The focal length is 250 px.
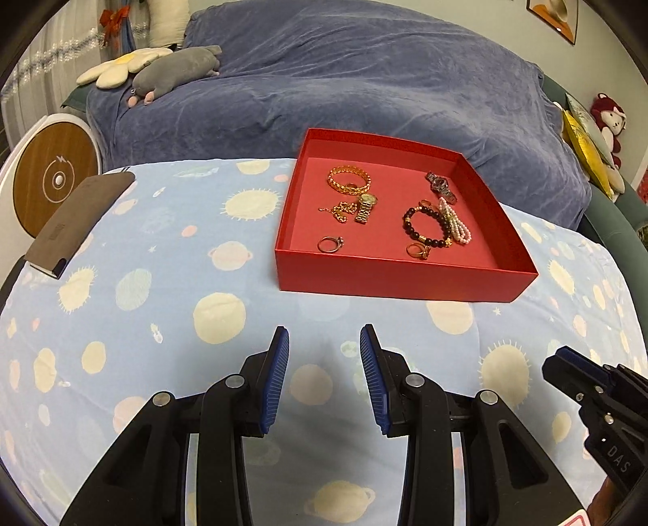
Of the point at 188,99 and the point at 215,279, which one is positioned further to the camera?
the point at 188,99

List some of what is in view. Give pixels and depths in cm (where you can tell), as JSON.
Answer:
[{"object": "red-stone ring", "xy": [419, 251]}, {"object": "brown flat case", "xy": [77, 218]}, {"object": "red tray", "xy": [406, 284], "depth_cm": 19.1}, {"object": "gold watch", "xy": [365, 206], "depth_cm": 26.9}, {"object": "gold bracelet", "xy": [350, 180]}, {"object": "pearl bracelet", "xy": [456, 220]}]

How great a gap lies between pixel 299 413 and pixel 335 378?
0.035 metres

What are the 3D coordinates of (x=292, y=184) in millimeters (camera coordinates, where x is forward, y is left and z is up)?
(223, 31, 81)

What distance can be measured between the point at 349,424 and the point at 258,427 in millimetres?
105

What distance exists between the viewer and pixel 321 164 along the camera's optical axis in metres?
0.335

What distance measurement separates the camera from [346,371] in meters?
0.169

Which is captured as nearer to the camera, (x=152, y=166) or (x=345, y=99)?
(x=152, y=166)

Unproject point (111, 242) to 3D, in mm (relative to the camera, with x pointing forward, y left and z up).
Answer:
(221, 258, 36)

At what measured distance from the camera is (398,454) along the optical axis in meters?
0.132

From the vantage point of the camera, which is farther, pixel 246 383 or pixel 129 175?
pixel 129 175

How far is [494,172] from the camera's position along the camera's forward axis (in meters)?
0.660

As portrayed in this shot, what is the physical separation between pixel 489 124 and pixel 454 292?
0.902 m

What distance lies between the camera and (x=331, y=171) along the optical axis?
312mm

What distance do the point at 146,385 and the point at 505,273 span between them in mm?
305

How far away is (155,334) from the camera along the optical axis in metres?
0.167

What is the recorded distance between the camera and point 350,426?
0.145 m

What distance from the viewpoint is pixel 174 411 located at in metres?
0.060
